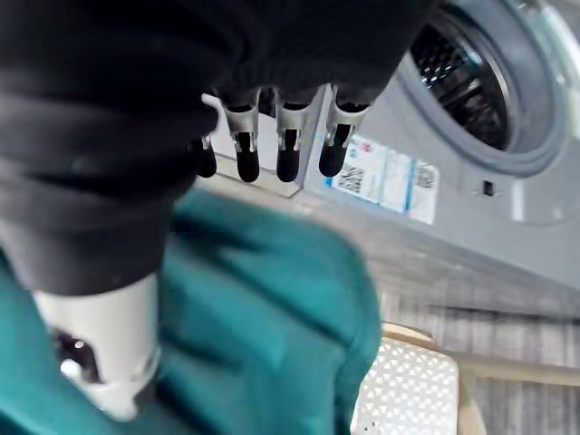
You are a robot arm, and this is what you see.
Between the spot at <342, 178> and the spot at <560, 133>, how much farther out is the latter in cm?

14.6

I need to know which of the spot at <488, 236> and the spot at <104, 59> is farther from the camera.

spot at <488, 236>

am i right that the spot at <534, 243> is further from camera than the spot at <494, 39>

nope

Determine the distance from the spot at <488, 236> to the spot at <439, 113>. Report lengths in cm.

15.1

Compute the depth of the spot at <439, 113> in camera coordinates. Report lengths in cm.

32.6

